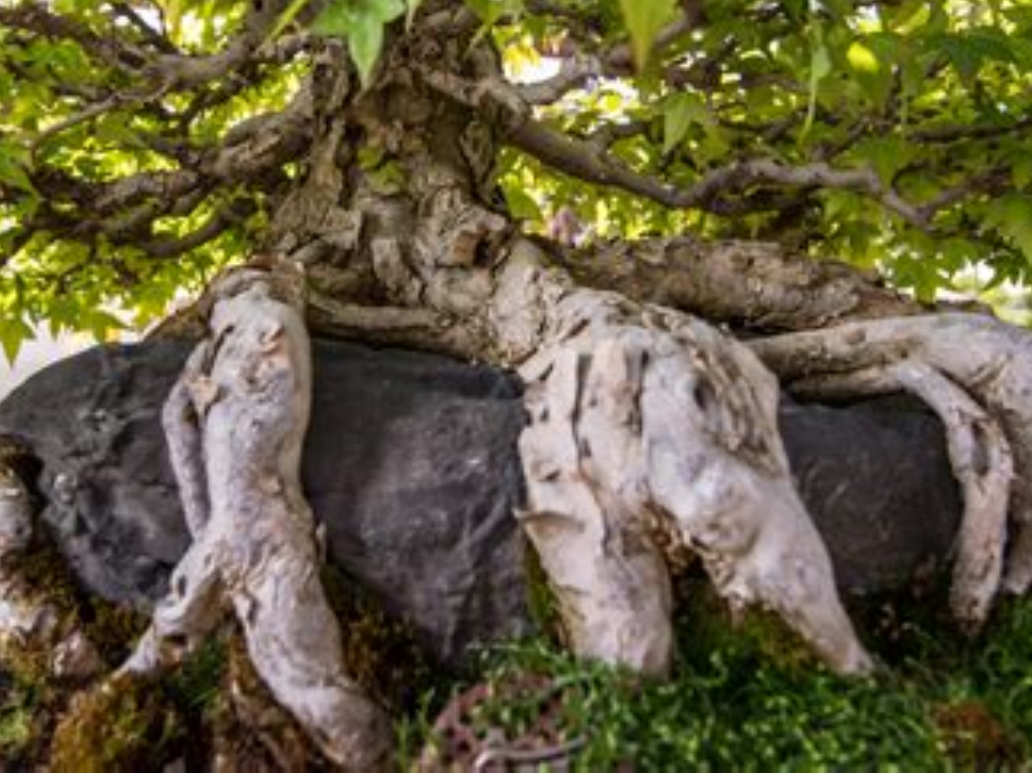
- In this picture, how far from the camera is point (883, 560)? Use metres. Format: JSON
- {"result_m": 0.523}
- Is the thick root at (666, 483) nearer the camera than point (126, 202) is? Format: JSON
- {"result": true}
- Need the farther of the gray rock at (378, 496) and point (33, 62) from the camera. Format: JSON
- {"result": "point (33, 62)"}
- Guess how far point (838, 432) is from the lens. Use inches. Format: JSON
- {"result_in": 21.2}
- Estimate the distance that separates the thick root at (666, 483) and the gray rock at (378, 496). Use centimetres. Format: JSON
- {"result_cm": 11.5}
